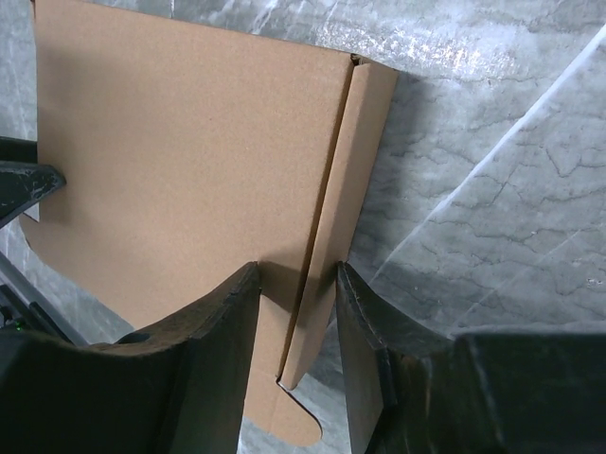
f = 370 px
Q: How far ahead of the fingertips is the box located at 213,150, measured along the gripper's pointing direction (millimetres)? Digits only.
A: 34
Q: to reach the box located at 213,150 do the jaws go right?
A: No.
